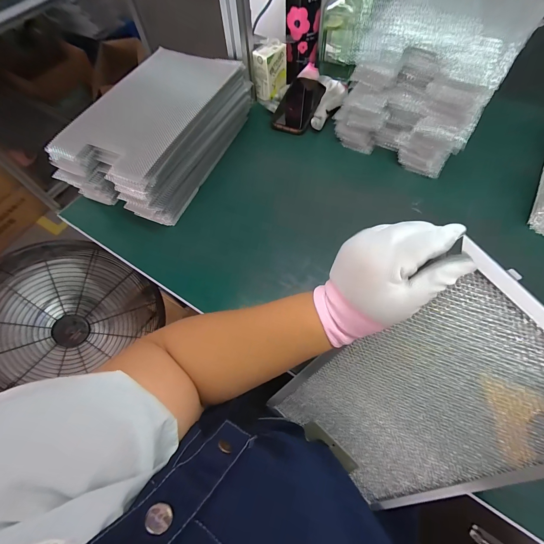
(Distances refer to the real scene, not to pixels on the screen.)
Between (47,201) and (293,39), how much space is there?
1.518 m

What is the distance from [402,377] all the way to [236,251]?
12.73 inches

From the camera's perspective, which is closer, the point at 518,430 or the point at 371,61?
the point at 518,430

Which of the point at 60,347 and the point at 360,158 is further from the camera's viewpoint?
the point at 60,347

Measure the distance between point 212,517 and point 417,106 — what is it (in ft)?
1.952

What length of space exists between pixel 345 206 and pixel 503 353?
38.9cm

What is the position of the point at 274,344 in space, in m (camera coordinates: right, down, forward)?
(0.002, 0.076, 0.295)

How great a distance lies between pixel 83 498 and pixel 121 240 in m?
0.472

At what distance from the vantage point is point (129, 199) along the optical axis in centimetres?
48.2

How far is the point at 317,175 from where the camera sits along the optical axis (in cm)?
58.2

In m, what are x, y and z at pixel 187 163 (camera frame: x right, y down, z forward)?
(-0.153, -0.198, 0.510)

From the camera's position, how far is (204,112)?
1.684 ft

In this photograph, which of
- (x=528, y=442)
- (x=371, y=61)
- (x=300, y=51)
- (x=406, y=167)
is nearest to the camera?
(x=528, y=442)

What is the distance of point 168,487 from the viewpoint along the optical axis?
6.77 inches

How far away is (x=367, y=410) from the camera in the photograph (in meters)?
0.348

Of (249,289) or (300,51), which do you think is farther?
(300,51)

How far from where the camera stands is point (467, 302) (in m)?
0.244

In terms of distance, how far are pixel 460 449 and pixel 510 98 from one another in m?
1.047

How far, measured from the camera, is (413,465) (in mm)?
336

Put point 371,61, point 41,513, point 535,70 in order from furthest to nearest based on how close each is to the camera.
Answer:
point 535,70, point 371,61, point 41,513

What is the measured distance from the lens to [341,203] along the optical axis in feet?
1.874

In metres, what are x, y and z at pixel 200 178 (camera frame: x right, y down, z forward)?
(-0.142, -0.184, 0.555)

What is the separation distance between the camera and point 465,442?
0.948ft
